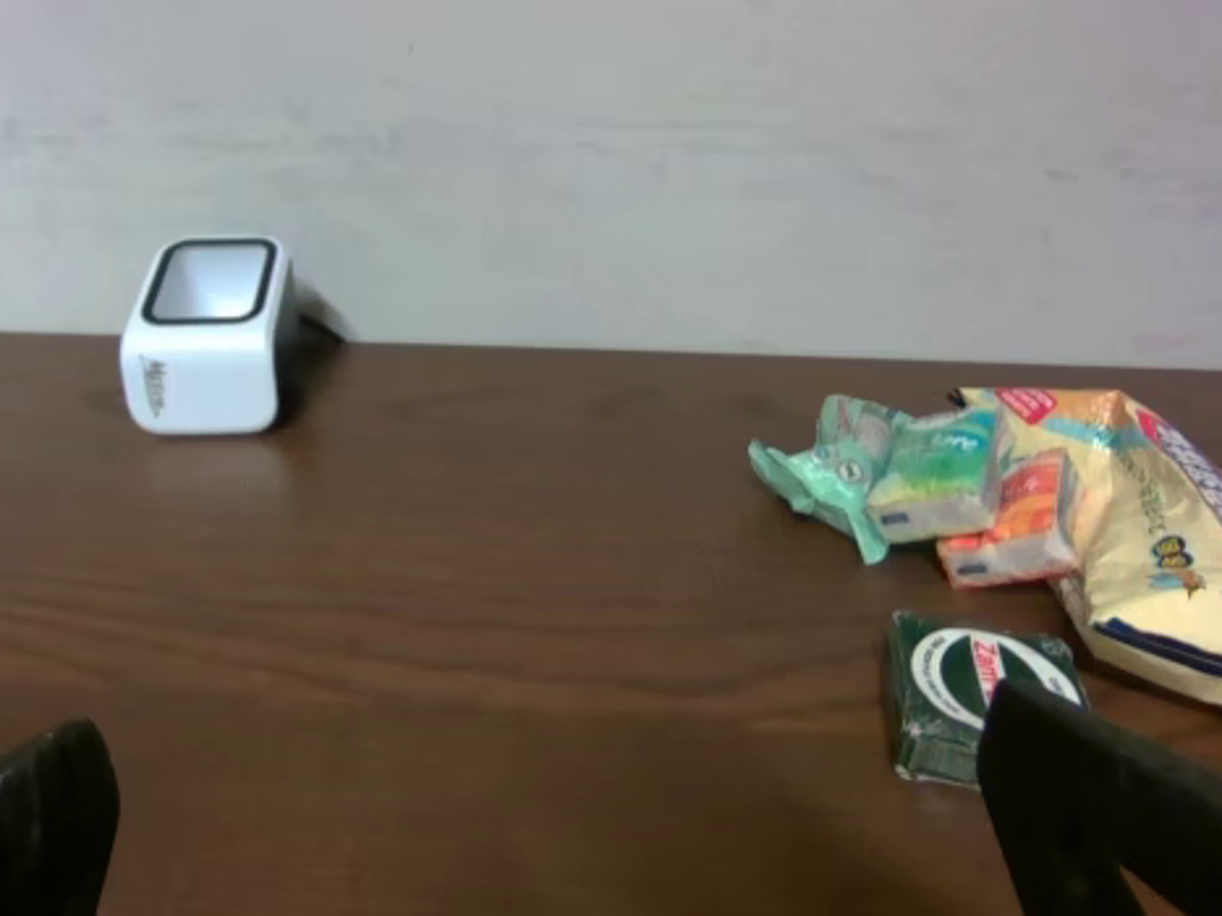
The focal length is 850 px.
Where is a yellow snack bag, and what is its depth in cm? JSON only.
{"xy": [1204, 611], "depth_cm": 30.0}
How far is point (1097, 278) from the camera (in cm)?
56.7
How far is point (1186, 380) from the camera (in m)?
0.578
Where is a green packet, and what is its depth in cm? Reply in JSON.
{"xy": [948, 658], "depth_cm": 31.6}
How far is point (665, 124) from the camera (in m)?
0.537
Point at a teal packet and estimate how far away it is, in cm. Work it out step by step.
Pixel: (822, 480)
Edges: (758, 472), (872, 481)
Size in pixels = sqrt((872 - 758)^2 + (481 - 472)^2) = 114 px
Actual size: about 5.5 cm
Depth = focal length * actual size / size in pixels = 850 * 5.5 / 114 = 41.0 cm
